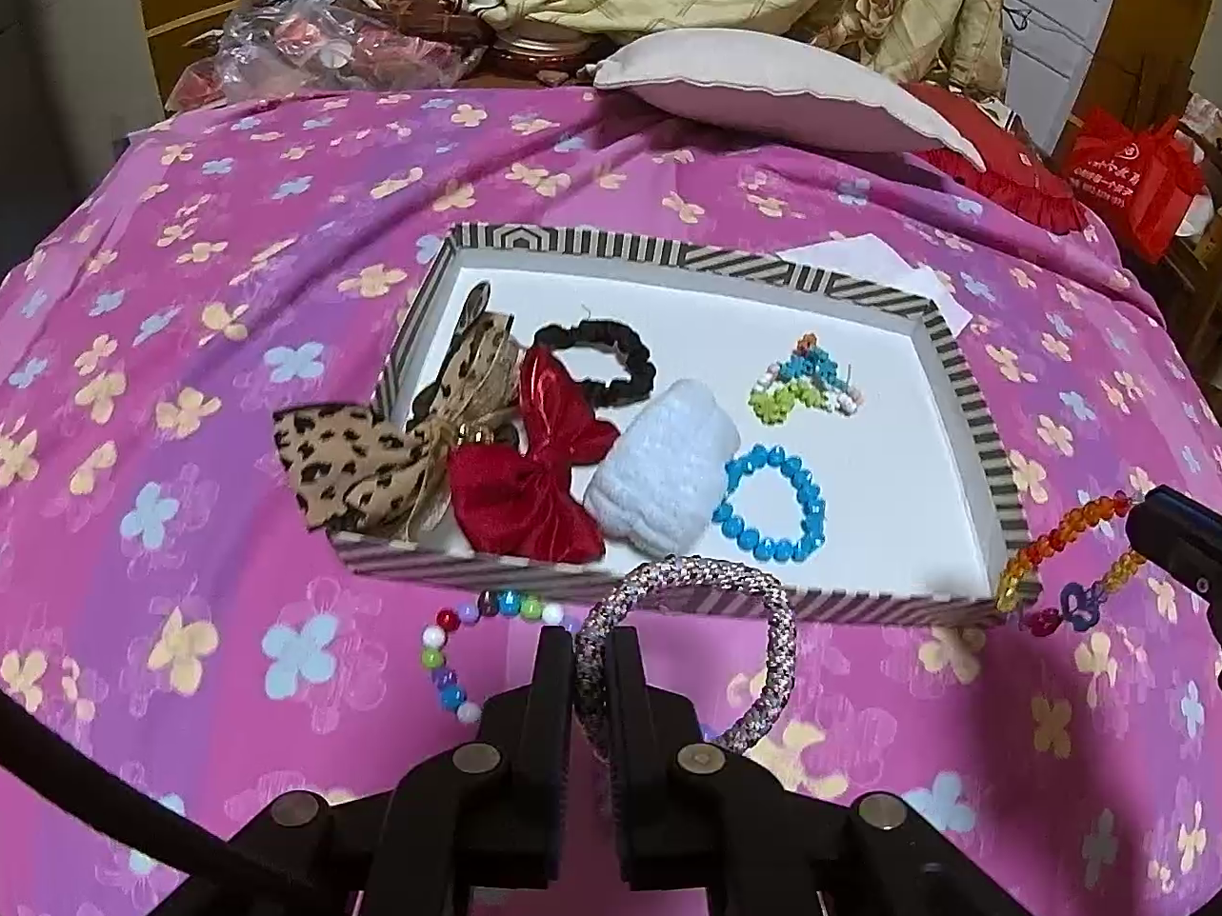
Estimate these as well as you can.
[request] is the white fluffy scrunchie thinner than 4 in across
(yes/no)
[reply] yes
